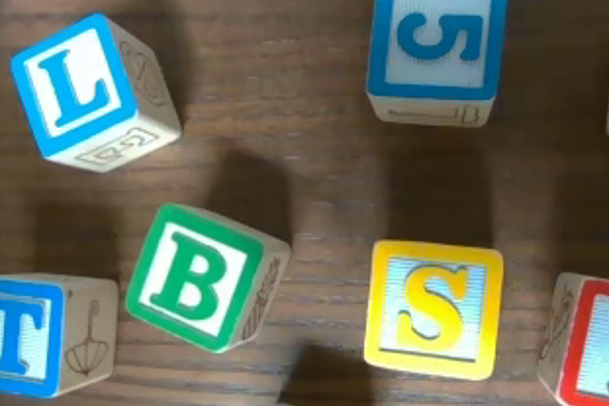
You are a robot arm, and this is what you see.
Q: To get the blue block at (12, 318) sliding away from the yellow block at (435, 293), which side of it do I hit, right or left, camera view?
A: right
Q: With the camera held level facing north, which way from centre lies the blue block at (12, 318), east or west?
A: west
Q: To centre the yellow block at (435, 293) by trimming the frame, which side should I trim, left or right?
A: left
